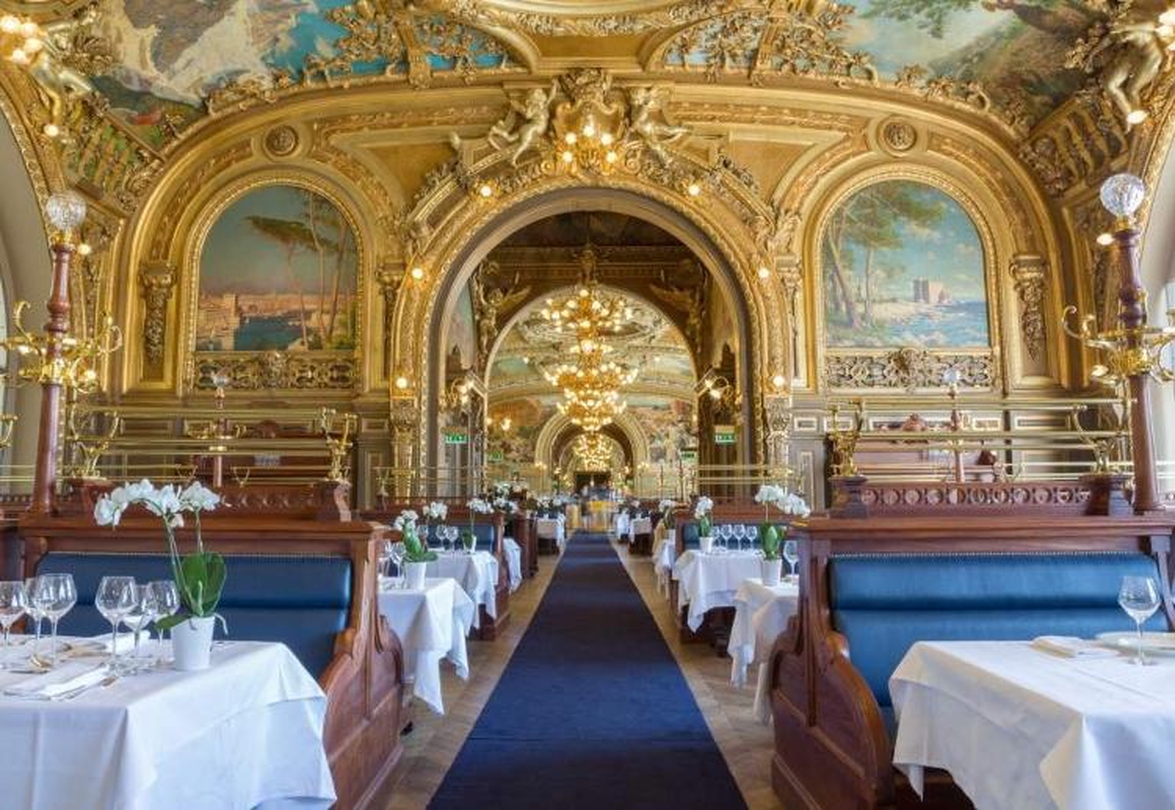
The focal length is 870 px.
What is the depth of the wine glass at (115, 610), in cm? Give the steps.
Edges: (134, 579), (110, 666)
Physical span: about 26.5 cm
Span in pixels = sqrt((134 - 110)^2 + (666 - 579)^2) = 90 px
Depth = focal length * physical span / span in pixels = 870 * 26.5 / 90 = 256.2 cm
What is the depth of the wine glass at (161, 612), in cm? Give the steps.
Edges: (160, 580), (171, 658)
Physical span: about 23.6 cm
Span in pixels = sqrt((171 - 160)^2 + (658 - 580)^2) = 79 px
Depth = focal length * physical span / span in pixels = 870 * 23.6 / 79 = 259.9 cm
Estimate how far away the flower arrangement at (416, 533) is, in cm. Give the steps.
Edges: (401, 510), (422, 563)
Physical span: about 34.2 cm
Span in pixels = sqrt((422 - 401)^2 + (563 - 510)^2) = 57 px
Depth = focal length * physical span / span in pixels = 870 * 34.2 / 57 = 522.0 cm
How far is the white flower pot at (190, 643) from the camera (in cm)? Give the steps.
Edges: (193, 617), (193, 671)
Physical span: about 15.9 cm
Span in pixels = 671 - 617 = 54 px
Depth = focal length * physical span / span in pixels = 870 * 15.9 / 54 = 256.2 cm
